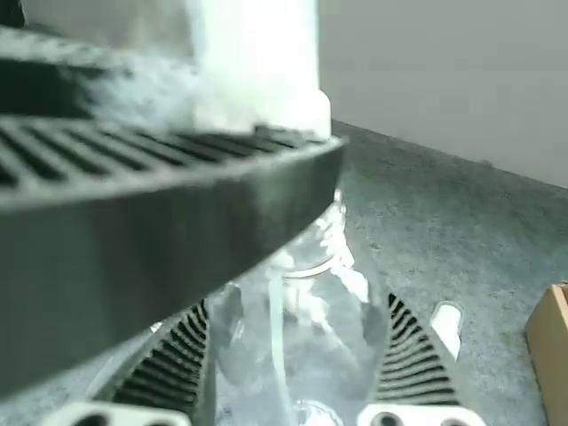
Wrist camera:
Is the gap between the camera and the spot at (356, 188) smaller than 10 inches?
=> no
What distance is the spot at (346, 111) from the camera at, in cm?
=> 46.0 centimeters
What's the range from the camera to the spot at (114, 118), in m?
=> 0.082 meters
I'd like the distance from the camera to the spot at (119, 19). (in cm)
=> 52.1 centimeters
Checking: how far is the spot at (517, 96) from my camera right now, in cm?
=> 37.7 centimeters
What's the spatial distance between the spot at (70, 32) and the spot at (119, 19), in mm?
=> 109 millimeters
